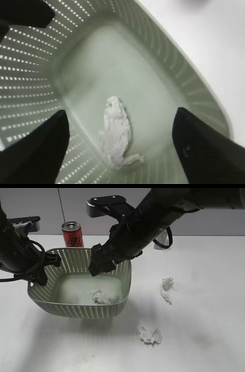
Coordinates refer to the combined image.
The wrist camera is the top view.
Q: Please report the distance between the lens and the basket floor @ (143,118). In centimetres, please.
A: I'd estimate 26.1 cm.
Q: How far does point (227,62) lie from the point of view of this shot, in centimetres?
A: 23.8 cm, roughly.
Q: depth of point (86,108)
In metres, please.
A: The depth is 0.287 m.
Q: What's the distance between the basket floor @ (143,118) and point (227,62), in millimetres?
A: Around 130 mm.
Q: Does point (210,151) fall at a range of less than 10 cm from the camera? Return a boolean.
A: True
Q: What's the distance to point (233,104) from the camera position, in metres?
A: It's 0.231 m away.
